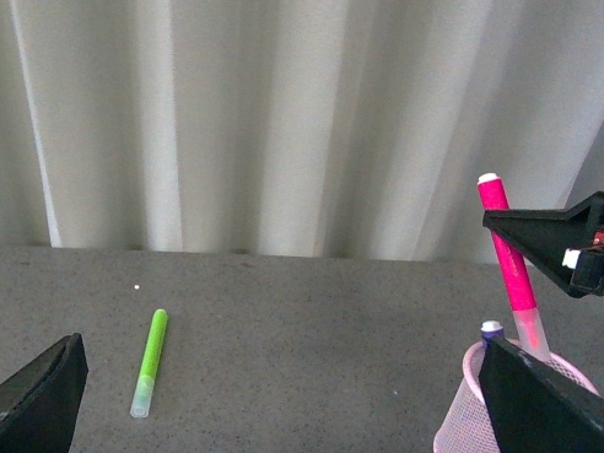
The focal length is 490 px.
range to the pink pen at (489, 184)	31 centimetres
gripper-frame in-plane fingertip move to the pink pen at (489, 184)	right 15 centimetres, down 5 centimetres
